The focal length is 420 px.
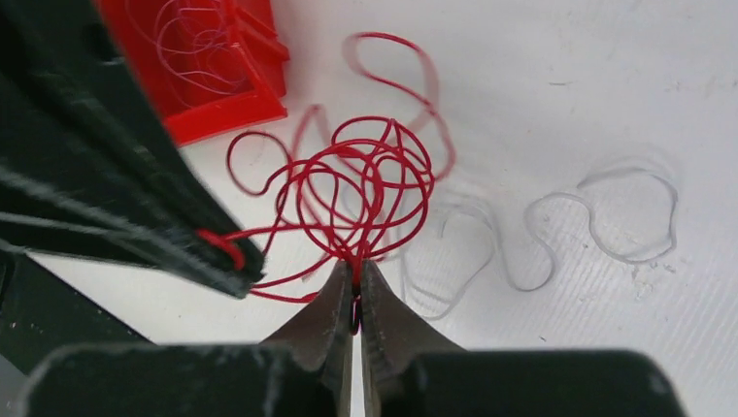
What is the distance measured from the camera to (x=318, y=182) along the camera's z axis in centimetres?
34.5

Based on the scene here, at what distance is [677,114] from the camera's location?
26.2 centimetres

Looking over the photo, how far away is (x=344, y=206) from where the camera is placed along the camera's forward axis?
0.337 metres

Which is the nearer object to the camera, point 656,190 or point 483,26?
point 656,190

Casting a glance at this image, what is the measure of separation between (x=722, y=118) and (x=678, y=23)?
0.064 metres

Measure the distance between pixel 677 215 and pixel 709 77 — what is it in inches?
3.36

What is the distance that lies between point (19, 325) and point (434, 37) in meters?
0.550

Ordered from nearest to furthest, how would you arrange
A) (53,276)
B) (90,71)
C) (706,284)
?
1. (90,71)
2. (706,284)
3. (53,276)

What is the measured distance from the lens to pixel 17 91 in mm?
86

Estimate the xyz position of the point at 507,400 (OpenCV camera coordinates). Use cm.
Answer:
(1.0, 1.4, 3.1)

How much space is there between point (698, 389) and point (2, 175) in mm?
355

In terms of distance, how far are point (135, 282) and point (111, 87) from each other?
37.1 cm

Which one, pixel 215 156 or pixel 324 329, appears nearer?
pixel 324 329

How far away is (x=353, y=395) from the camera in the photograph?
77mm

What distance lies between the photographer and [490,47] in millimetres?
297

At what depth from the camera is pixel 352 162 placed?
335 millimetres

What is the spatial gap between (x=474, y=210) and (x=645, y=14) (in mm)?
162

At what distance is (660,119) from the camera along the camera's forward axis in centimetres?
26.5

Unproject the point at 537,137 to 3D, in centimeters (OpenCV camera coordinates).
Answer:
(11.5, -4.9, 28.9)

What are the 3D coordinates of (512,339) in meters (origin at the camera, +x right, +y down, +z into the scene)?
(0.102, 0.094, 0.297)

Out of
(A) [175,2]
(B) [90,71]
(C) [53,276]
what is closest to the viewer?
(B) [90,71]

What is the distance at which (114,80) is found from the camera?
10.1cm

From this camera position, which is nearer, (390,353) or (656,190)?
(390,353)
